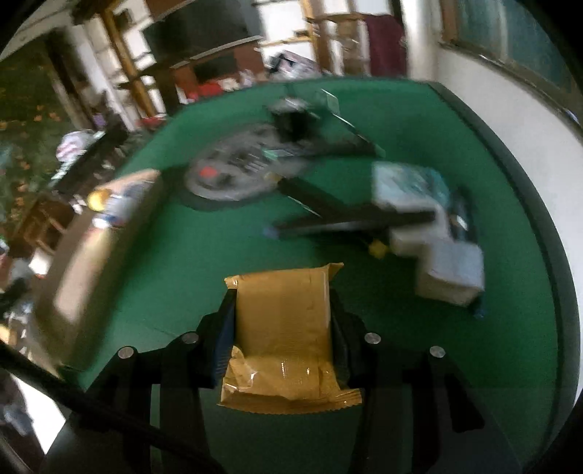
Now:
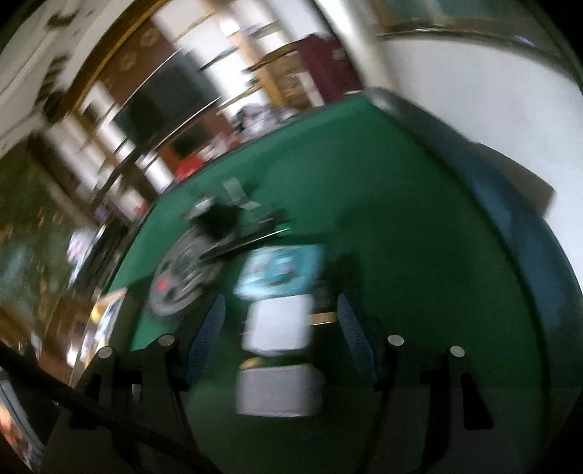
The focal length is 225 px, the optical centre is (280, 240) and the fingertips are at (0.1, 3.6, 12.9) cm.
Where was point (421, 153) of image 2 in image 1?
[478, 143]
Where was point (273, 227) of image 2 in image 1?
[372, 144]
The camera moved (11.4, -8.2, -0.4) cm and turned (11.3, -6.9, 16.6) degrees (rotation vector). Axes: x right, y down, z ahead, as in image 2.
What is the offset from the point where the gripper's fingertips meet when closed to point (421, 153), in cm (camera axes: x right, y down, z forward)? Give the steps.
Same point in image 1: (478, 143)
Lens distortion: too large to triangulate
Estimated depth: about 22.3 cm
Right of the camera: about 17.4 cm
Down from the camera: about -10.8 cm
Offset = (right, down, depth) - fingertips = (17.4, -10.8, 22.3) - (0.1, 3.6, 12.9) = (17.3, -14.4, 9.4) cm
Is that point where the fingertips would close? no
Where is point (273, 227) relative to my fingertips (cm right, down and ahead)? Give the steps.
Same point in image 1: (372, 144)
Lens distortion: large, but it mostly cancels out here
Corrected for the turn = (372, 144) rotated by (-11.3, 6.9, -16.6) degrees = (372, 164)
Parallax in x = 372 - 273 = 99 px
Pixels from centre = 372 - 280 = 92 px
Depth = (focal length * move right - pixels from centre * move ahead) / parallax = (225 * 11.4 - 92 * (-0.4)) / 99 = (2565 - (-36.8)) / 99 = 2601.8 / 99 = 26.3 cm
Right of the camera = (x - centre x) * depth / focal length = (273 - 280) * 26.3 / 225 = -0.8 cm
Down from the camera = (y - centre y) * depth / focal length = (227 - 240) * 26.3 / 225 = -1.5 cm
Offset = (right, down, depth) - fingertips = (-0.8, -1.5, 26.3) - (0.1, 3.6, 12.9) = (-0.9, -5.1, 13.4) cm
Is that point where the fingertips would close? no
